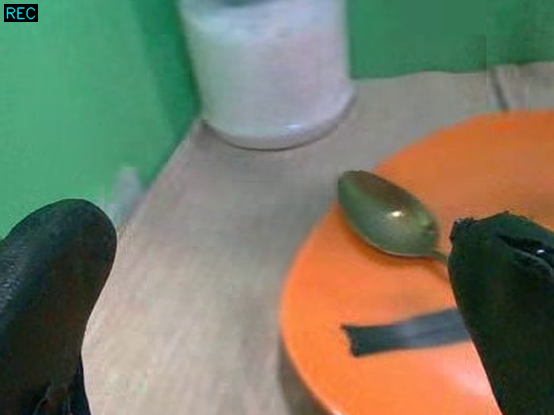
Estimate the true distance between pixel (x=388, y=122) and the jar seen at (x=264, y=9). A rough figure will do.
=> Just about 12 centimeters.
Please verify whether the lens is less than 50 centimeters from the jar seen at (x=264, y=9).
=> yes
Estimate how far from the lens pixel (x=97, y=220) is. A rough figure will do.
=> It's 9 centimeters away.
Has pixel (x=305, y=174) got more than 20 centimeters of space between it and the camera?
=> yes
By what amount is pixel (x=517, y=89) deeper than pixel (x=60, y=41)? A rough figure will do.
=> Estimated 12 centimeters.
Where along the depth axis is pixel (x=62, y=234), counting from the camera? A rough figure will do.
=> The camera is 8 centimeters from pixel (x=62, y=234).
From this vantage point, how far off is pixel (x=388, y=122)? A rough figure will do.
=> It's roughly 39 centimeters from the lens.
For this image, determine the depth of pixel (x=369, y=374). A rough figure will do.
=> Close to 23 centimeters.
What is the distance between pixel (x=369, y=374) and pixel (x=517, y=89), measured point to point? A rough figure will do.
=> Around 26 centimeters.
